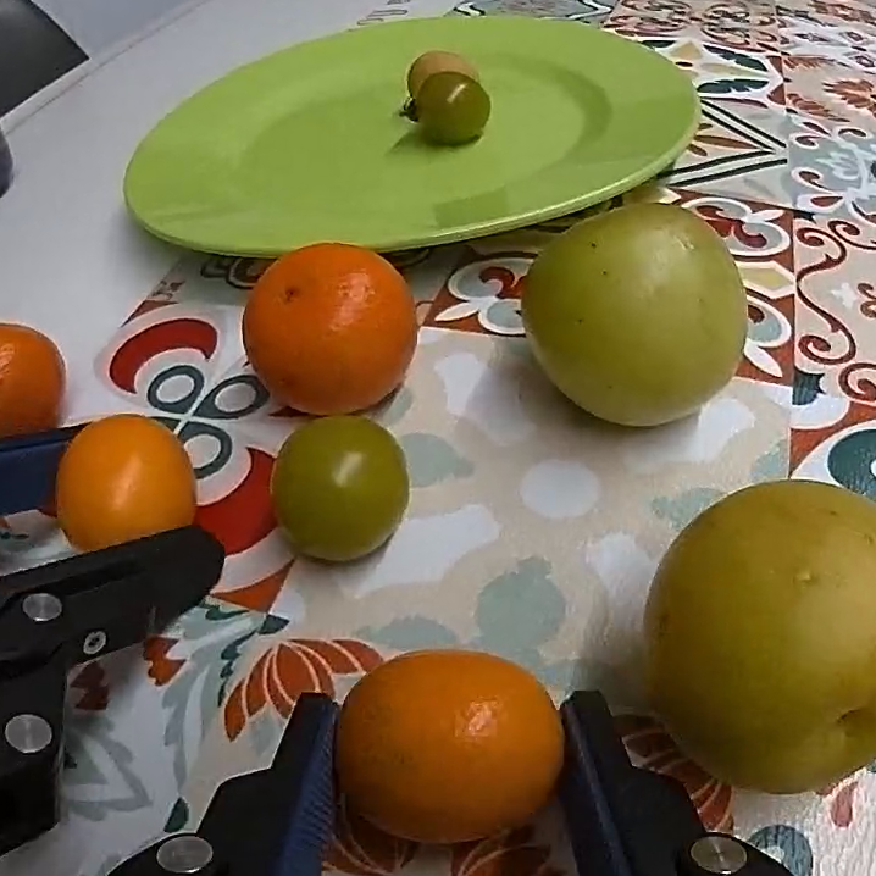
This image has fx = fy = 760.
[request] Determine whether the orange at column 448, row 741 is narrower than 5 cm.
[reply] Yes
[request] Which one is more distant from the lens: the green plate at column 292, row 151 or the orange at column 448, row 741? Tell me briefly.
[reply] the green plate
